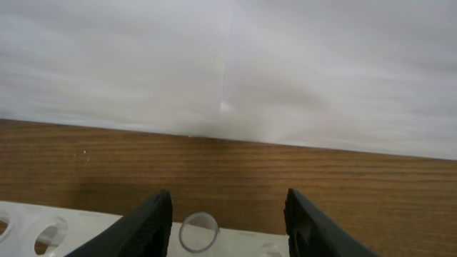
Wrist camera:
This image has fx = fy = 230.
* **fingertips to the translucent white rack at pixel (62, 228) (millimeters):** 97
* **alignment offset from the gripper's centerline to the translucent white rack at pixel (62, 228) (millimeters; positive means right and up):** [-90, -33]
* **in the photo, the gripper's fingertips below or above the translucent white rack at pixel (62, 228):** above
